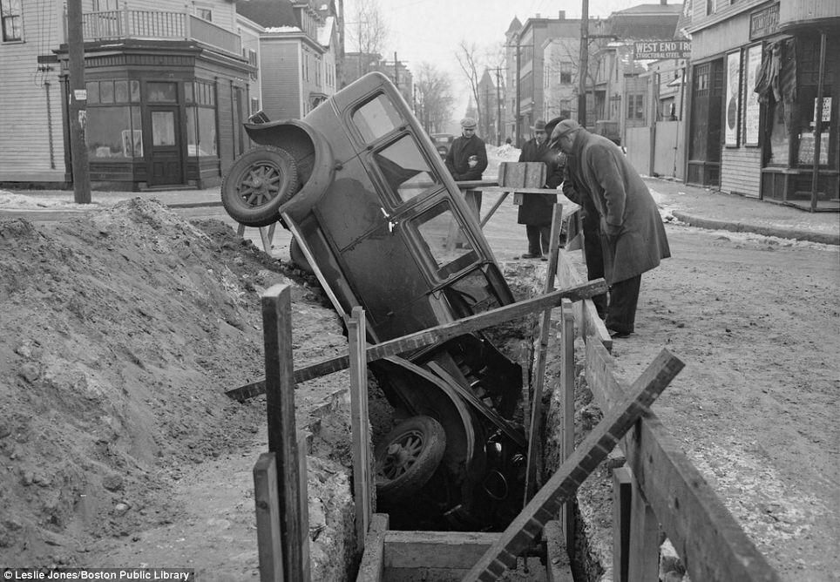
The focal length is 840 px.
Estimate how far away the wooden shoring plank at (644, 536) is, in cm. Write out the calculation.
Edge pixels: (635, 478), (630, 581)
Actual size ≈ 30.5 cm
Apparent size = √((635 - 630)² + (581 - 478)²) = 103 px
Distance = focal length · actual size / apparent size = 840 · 30.5 / 103 = 248.7 cm
